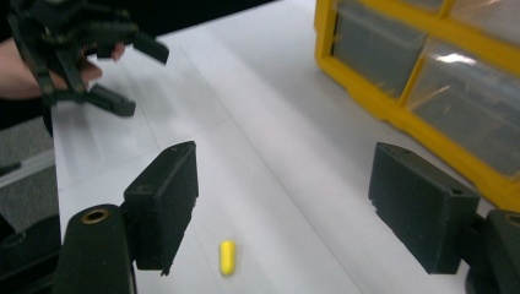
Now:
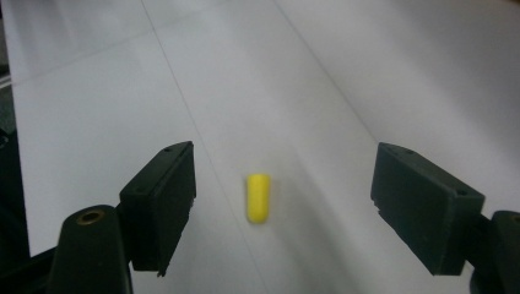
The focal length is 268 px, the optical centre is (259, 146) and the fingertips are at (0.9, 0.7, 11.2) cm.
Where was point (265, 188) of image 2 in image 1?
[232, 251]
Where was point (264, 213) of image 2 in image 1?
[232, 268]
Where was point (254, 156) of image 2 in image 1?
[225, 229]
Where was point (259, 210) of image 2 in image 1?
[228, 265]
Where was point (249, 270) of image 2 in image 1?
out of view
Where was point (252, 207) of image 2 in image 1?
[223, 264]
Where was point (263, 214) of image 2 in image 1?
[231, 268]
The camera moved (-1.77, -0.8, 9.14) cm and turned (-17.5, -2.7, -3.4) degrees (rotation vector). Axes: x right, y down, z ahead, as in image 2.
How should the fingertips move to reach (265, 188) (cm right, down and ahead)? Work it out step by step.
In image 1: (232, 251)
Lens distortion: small
Corrected for the turn = (232, 251) rotated by (17.5, 2.7, 3.4) degrees = (243, 163)
Shift in y = 163 - 188 = -25 px
Pixels from centre = 163 - 146 = 17 px
Depth = (focal length × move down - pixels from centre × move ahead) / shift = (268 × (-0.8) - 17 × 9.14) / (-25) = (-214.4 - 155.38) / (-25) = -369.78 / (-25) = 14.8 cm
Right of the camera = (x - centre x) × depth / focal length = (265 - 259) × 14.8 / 268 = 0.3 cm
Down from the camera = (y - centre y) × depth / focal length = (188 - 146) × 14.8 / 268 = 2.3 cm
From the fingertips = (right, down, depth) - fingertips = (0.3, 2.3, 14.8) - (0.9, 0.7, 11.2) = (-0.6, 1.6, 3.6) cm
Is that point where the fingertips would close? no
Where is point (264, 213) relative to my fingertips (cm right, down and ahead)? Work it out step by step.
In image 1: (232, 268)
Lens distortion: small
Corrected for the turn = (232, 268) rotated by (17.5, 2.7, 3.4) degrees = (242, 177)
Shift in y = 177 - 213 = -36 px
Pixels from centre = 177 - 146 = 31 px
Depth = (focal length × move down - pixels from centre × move ahead) / shift = (268 × (-0.8) - 31 × 9.14) / (-36) = (-214.4 - 283.34) / (-36) = -497.74 / (-36) = 13.8 cm
Right of the camera = (x - centre x) × depth / focal length = (264 - 259) × 13.8 / 268 = 0.3 cm
Down from the camera = (y - centre y) × depth / focal length = (213 - 146) × 13.8 / 268 = 3.5 cm
From the fingertips = (right, down, depth) - fingertips = (0.3, 3.5, 13.8) - (0.9, 0.7, 11.2) = (-0.6, 2.8, 2.6) cm
Is that point where the fingertips would close? no
